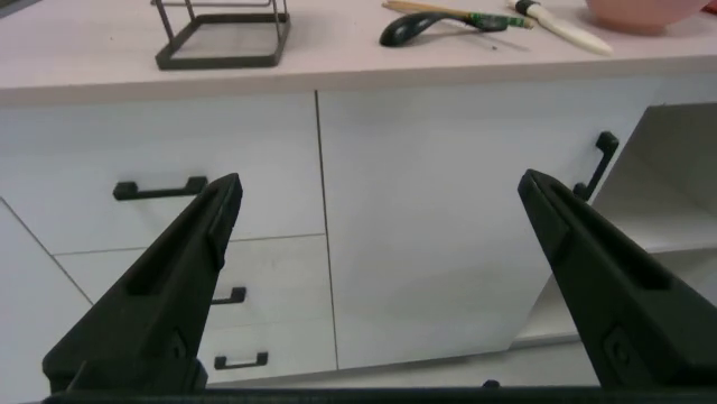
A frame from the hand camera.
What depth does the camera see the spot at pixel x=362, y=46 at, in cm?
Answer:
approx. 40.5 cm
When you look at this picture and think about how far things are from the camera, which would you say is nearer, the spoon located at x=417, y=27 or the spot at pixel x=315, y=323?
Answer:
the spoon located at x=417, y=27
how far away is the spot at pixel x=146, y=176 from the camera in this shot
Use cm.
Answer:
approx. 42.7 cm
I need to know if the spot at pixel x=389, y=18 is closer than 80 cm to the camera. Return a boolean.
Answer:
true
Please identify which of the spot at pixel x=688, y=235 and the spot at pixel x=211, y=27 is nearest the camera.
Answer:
the spot at pixel x=211, y=27
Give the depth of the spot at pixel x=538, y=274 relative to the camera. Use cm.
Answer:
approx. 63.9 cm
